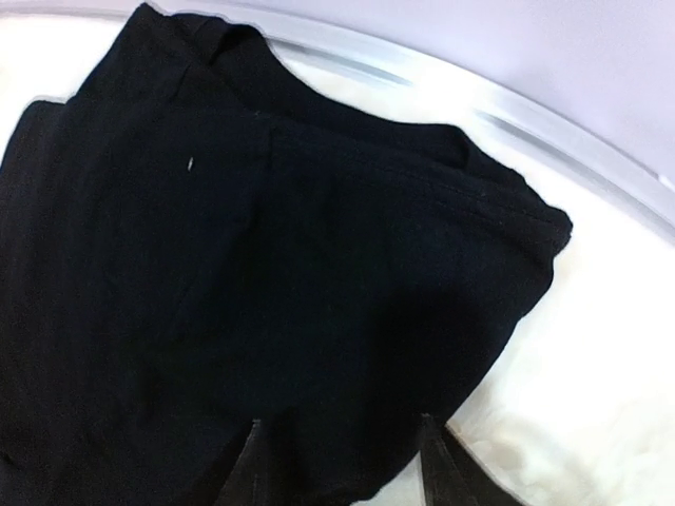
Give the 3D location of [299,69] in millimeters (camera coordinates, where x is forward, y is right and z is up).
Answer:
(160, -20, 89)

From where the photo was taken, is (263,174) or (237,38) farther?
(237,38)

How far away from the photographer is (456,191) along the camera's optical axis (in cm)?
12.1

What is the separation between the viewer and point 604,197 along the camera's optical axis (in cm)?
13.2

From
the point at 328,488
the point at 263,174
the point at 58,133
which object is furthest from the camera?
the point at 58,133

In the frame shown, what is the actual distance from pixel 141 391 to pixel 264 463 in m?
0.067

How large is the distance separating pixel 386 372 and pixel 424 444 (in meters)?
0.032

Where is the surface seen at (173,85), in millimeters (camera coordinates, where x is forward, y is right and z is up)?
(150, -81, 81)

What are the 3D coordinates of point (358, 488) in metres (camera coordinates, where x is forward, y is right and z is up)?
(0.108, 0.007, -0.083)

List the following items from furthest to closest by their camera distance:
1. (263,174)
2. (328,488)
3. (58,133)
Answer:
1. (58,133)
2. (263,174)
3. (328,488)

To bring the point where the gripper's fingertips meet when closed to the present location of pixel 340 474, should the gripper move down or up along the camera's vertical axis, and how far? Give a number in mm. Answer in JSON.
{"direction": "down", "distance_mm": 24}

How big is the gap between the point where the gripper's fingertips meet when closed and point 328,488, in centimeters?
3.4

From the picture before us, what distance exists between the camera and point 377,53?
159mm

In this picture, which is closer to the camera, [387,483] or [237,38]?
[387,483]

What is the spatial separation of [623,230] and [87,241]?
0.245 meters

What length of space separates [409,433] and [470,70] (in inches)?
6.47

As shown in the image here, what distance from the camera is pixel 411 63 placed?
0.509 ft

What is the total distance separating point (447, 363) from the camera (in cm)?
11.2

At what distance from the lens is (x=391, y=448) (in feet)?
0.358

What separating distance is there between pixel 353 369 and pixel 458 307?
0.041 metres

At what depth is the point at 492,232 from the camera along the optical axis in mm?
117

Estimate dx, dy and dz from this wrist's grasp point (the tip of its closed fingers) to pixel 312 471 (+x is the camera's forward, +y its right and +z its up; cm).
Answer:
(1.6, -1.0, -2.4)

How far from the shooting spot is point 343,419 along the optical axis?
112 millimetres

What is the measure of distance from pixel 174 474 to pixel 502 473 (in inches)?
5.12

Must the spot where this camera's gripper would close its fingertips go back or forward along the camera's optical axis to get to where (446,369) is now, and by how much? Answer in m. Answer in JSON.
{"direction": "forward", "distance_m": 0.019}

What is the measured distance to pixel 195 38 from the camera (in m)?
0.155
